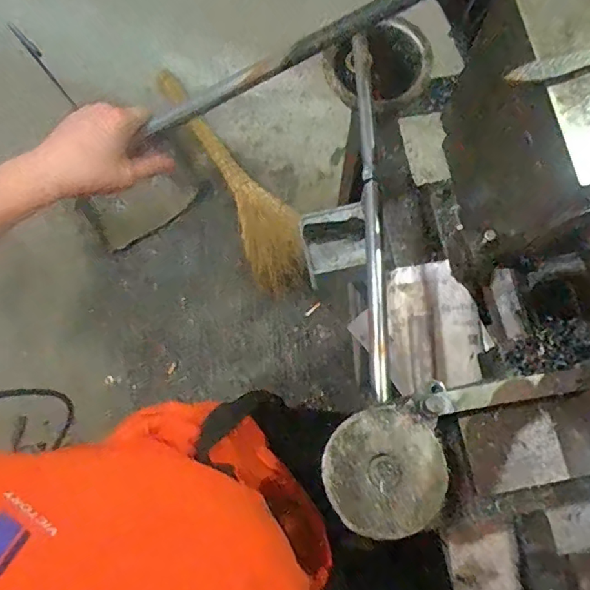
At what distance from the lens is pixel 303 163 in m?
1.480

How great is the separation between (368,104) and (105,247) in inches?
41.70

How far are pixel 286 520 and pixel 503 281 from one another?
1.063 ft

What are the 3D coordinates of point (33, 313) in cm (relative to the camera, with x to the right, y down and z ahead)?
(-67.2, 4.7, 129.5)

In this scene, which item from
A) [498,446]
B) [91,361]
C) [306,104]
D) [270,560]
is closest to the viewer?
[270,560]

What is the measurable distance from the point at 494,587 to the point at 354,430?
0.270 metres

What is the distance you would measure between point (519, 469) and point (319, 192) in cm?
113.0

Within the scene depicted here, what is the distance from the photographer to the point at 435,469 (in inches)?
16.34

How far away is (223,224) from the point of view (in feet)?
4.762

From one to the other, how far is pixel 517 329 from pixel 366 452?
0.642 ft

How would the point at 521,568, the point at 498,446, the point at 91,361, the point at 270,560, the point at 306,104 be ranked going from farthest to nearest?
the point at 306,104 > the point at 91,361 > the point at 521,568 > the point at 498,446 > the point at 270,560

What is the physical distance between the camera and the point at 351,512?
407mm

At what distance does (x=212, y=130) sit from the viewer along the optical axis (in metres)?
1.523

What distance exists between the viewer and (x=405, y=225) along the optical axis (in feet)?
2.170

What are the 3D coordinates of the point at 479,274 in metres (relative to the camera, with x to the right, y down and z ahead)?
(0.186, -0.020, 0.507)

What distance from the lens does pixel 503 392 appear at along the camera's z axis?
0.423 meters

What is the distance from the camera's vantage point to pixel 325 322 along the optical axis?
1.371 metres

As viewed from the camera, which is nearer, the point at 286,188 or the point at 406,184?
the point at 406,184

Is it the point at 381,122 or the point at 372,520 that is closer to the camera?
the point at 372,520

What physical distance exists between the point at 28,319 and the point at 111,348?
0.216m

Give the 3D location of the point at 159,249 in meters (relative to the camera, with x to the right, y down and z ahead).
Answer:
(-0.381, -0.128, 1.417)

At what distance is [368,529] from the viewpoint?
403mm

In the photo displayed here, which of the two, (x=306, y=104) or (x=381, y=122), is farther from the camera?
(x=306, y=104)
